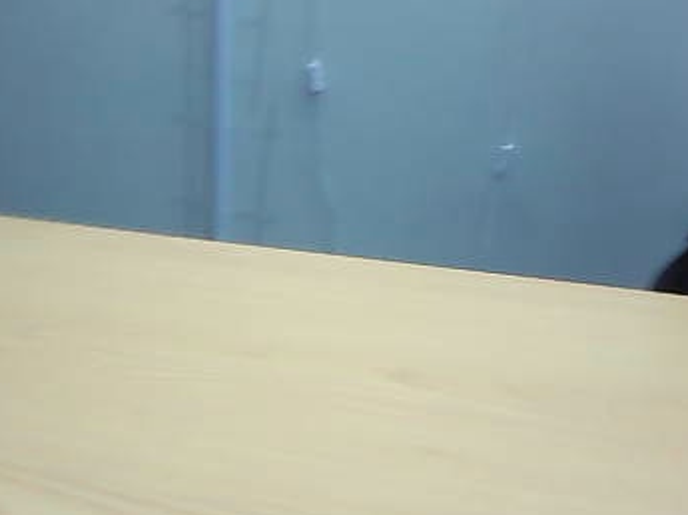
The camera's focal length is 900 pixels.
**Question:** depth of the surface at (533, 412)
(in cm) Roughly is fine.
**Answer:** approximately 56 cm

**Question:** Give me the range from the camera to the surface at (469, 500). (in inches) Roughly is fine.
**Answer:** approximately 19 in

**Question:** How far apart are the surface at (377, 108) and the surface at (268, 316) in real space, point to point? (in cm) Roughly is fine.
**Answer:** approximately 144 cm

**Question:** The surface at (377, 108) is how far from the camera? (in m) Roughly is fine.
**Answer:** approximately 2.04 m

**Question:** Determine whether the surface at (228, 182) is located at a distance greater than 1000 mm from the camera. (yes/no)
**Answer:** yes

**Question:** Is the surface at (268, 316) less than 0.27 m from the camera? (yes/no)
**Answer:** no

